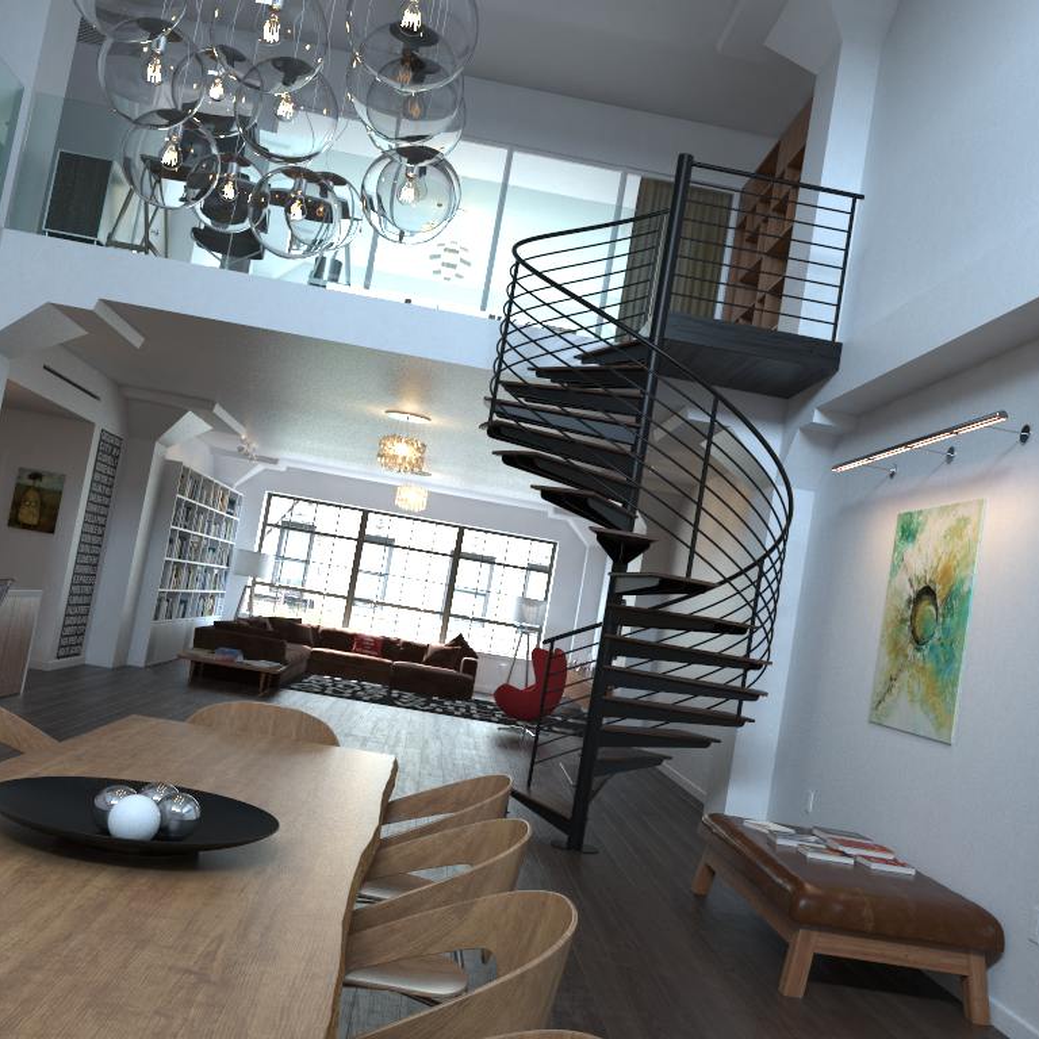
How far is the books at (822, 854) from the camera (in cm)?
560.6
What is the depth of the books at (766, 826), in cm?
617.9
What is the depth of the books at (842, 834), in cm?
625.0
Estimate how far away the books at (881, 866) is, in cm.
560.2
